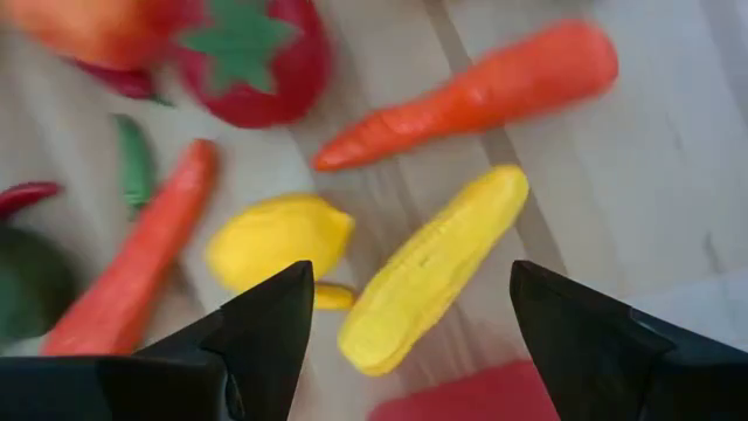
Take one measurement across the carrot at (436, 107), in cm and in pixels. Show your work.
Actual size ≈ 13.0 cm
Edge pixels: (323, 147), (612, 46)
Apparent size = sqrt((612 - 323)^2 + (147 - 46)^2) = 306 px
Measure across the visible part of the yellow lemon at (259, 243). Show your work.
Actual size ≈ 6.9 cm
Edge pixels: (206, 252), (351, 228)
Apparent size = sqrt((351 - 206)^2 + (252 - 228)^2) = 147 px
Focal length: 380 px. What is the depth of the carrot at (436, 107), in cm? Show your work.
Distance = focal length * actual size / apparent size = 380 * 13.0 / 306 = 16.1 cm
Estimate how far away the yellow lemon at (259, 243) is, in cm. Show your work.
Distance = focal length * actual size / apparent size = 380 * 6.9 / 147 = 17.8 cm
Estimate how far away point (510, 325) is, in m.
0.200
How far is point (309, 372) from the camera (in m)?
0.213
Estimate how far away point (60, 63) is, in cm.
21.1
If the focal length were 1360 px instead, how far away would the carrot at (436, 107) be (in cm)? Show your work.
Distance = focal length * actual size / apparent size = 1360 * 13.0 / 306 = 57.8 cm
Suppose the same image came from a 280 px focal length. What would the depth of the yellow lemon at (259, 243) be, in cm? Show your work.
Distance = focal length * actual size / apparent size = 280 * 6.9 / 147 = 13.1 cm
